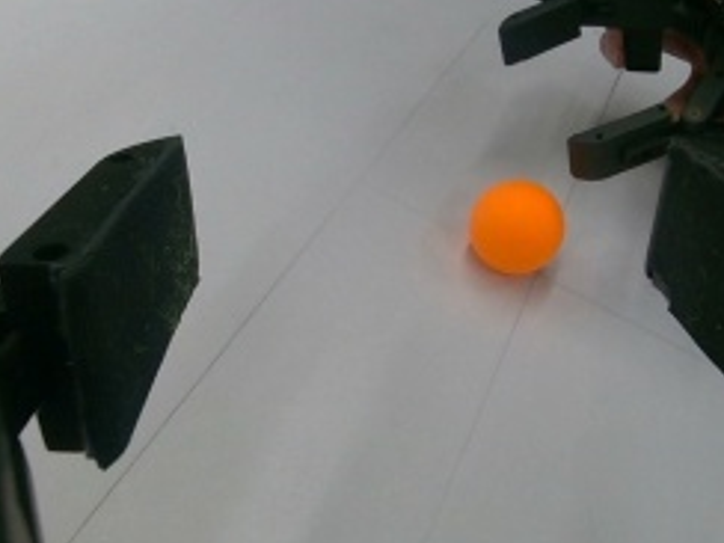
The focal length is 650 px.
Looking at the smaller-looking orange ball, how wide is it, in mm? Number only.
37
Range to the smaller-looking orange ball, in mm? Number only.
261
